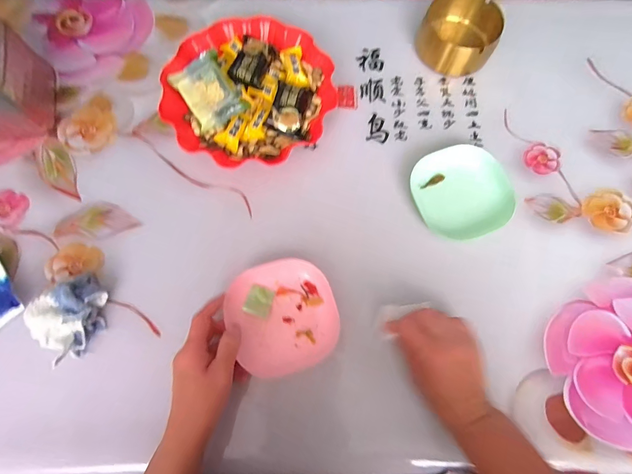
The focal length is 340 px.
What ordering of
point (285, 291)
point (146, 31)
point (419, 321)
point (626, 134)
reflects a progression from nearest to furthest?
point (419, 321) → point (285, 291) → point (626, 134) → point (146, 31)

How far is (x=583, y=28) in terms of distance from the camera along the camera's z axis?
523 mm

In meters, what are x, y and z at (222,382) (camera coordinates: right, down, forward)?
(-0.092, 0.145, 0.333)

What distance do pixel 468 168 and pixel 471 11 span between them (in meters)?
0.25

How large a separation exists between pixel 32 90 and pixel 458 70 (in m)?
0.60

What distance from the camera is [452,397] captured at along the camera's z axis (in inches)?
13.21

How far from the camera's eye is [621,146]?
0.49 metres

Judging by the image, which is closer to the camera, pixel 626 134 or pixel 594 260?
pixel 594 260

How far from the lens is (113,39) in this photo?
0.53 meters

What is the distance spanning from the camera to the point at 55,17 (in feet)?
1.72

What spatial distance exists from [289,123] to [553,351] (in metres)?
0.44

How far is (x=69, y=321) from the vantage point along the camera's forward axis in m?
0.38

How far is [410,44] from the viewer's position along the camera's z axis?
0.53 meters

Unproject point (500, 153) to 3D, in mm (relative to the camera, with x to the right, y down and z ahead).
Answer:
(266, -120, 483)

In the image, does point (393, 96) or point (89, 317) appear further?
point (393, 96)

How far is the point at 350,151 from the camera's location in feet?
1.58

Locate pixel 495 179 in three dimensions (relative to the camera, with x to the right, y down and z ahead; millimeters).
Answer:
(240, -77, 447)

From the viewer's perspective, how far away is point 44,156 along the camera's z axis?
471 millimetres

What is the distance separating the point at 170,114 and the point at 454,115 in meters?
0.41

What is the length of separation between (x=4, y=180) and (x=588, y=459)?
0.82 metres

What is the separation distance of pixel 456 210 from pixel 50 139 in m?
0.57

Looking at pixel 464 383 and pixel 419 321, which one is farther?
pixel 419 321

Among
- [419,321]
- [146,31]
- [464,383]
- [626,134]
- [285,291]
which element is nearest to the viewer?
[464,383]
